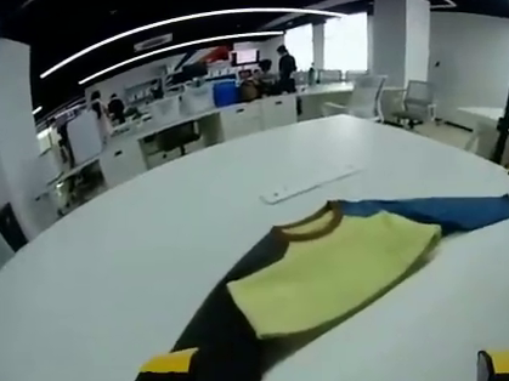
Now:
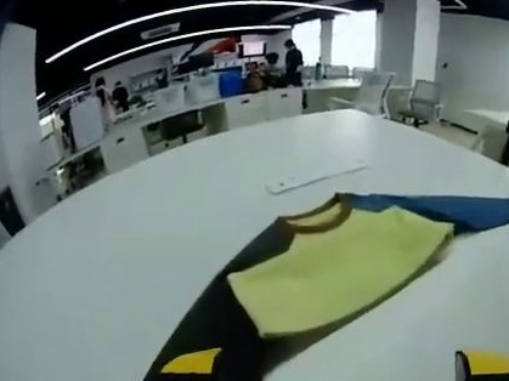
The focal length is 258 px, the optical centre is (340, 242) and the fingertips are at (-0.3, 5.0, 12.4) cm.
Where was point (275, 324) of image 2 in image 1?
[271, 326]
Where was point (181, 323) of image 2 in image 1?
[185, 331]
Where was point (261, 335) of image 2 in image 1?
[259, 337]
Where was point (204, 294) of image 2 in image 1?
[206, 302]
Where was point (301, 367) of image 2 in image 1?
[297, 365]
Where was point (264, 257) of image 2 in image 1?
[261, 265]
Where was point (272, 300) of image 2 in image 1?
[268, 304]
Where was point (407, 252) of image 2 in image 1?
[394, 255]
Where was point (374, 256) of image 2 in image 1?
[364, 260]
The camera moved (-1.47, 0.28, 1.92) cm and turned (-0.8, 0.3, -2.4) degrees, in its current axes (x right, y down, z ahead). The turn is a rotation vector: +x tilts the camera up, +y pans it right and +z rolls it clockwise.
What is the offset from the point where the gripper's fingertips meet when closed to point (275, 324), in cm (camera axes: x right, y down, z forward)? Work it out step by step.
In image 1: (271, 326)
Lens distortion: small
With the camera's turn undone = (271, 326) rotated by (0.8, -0.3, 2.4) degrees = (266, 319)
Disparity in x = 266 - 275 = -9 px, too small to triangulate
Depth ≈ 23.4 cm
Right of the camera ≈ -6.3 cm
Down from the camera ≈ 7.9 cm
Offset = (right, down, depth) - fingertips = (-6.3, 7.9, 23.4) - (-0.3, 5.0, 12.4) = (-6.0, 2.9, 11.0) cm
Between the fingers? no
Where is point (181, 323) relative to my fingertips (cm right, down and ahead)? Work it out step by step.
In image 1: (185, 331)
Lens distortion: too large to triangulate
Depth ≈ 25.6 cm
Right of the camera ≈ -19.1 cm
Down from the camera ≈ 9.8 cm
Offset = (right, down, depth) - fingertips = (-19.1, 9.8, 25.6) - (-0.3, 5.0, 12.4) = (-18.8, 4.8, 13.2) cm
Between the fingers? no
